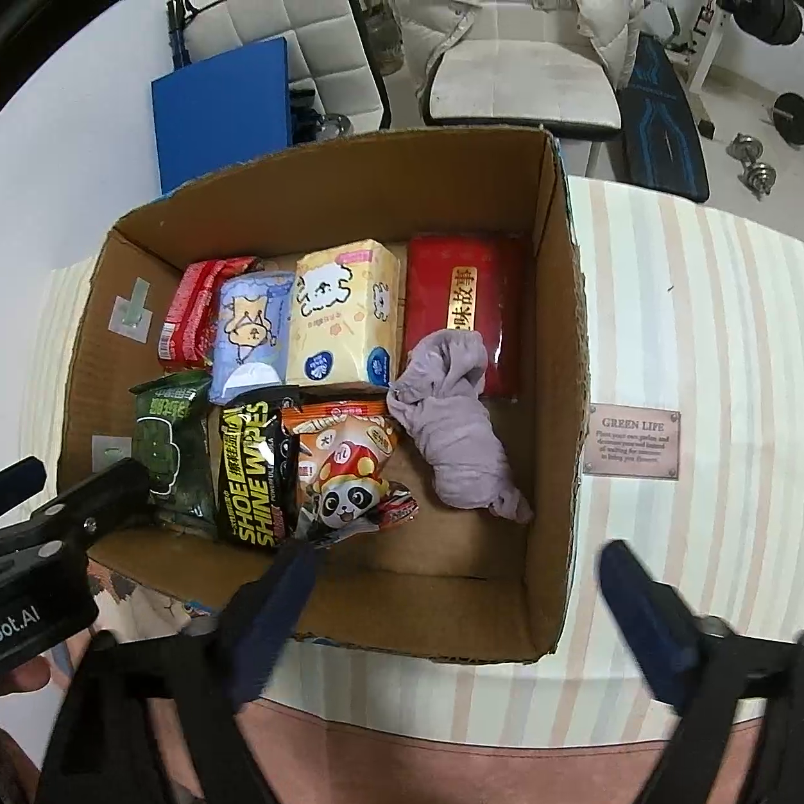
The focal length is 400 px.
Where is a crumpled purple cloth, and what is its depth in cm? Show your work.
Location: (452, 430)
Endpoints: (425, 337), (473, 509)
Apparent size = √((473 - 425)² + (509 - 337)²) = 179 px
Real size ≈ 9.7 cm
Distance = focal length · real size / apparent size = 400 · 9.7 / 179 = 21.7 cm
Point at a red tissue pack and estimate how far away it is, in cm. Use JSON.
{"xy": [468, 308], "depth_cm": 23.9}
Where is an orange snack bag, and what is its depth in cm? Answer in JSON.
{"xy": [346, 475], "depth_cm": 20.8}
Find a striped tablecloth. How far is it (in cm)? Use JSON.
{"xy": [747, 360], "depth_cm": 24.3}
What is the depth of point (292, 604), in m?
0.092
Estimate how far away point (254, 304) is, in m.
0.243
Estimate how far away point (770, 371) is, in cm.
24.0
